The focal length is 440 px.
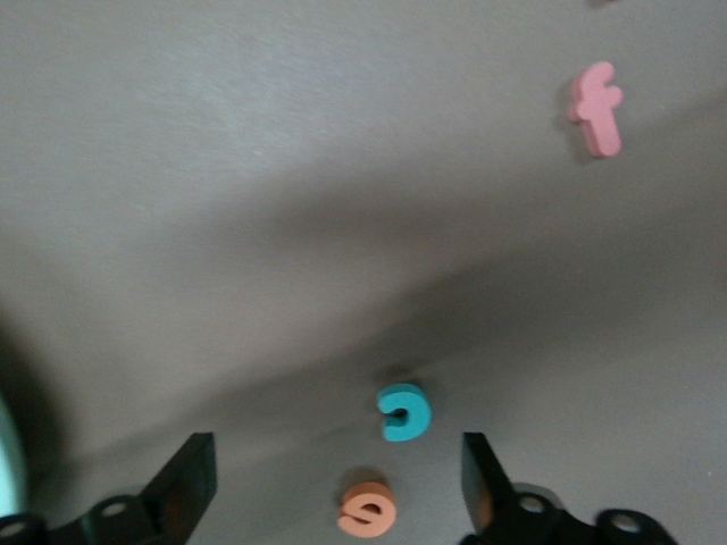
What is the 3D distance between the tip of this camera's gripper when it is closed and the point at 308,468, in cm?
4.6

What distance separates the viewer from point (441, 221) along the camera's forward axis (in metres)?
0.17

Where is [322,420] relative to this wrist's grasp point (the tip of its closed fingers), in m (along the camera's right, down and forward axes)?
(-0.009, 0.001, 0.029)

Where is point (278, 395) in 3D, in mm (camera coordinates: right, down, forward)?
(-38, 51, 189)

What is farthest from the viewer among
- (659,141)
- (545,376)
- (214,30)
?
(545,376)

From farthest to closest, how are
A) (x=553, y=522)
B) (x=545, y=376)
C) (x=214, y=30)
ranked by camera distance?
(x=545, y=376)
(x=214, y=30)
(x=553, y=522)

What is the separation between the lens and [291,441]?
0.639 feet

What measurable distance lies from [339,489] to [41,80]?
0.20 m

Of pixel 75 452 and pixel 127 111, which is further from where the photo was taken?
pixel 75 452

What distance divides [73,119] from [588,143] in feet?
0.63

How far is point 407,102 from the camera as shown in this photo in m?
0.16

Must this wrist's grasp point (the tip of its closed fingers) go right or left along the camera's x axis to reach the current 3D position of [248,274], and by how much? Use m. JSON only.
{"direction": "left", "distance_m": 0.037}

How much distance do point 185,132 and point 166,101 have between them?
0.01 m

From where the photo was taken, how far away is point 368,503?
8.06 inches

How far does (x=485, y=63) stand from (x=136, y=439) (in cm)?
20.8

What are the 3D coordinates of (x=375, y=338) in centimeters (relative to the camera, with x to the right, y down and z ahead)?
(0.3, 2.6, 18.5)

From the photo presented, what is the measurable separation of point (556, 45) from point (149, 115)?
150mm

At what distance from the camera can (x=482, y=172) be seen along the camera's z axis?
171 millimetres

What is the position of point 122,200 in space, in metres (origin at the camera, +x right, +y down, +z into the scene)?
(-0.091, -0.029, 0.163)

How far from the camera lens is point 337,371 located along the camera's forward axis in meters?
0.19

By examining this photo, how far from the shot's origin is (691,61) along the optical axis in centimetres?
16.6

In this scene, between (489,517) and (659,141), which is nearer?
(489,517)

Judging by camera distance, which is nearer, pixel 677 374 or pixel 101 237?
pixel 101 237

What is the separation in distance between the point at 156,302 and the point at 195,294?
0.053 feet

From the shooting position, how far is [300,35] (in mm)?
153

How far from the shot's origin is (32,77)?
5.91 inches

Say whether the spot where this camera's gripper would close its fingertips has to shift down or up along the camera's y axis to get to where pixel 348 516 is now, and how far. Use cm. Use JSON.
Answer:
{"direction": "down", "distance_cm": 4.8}
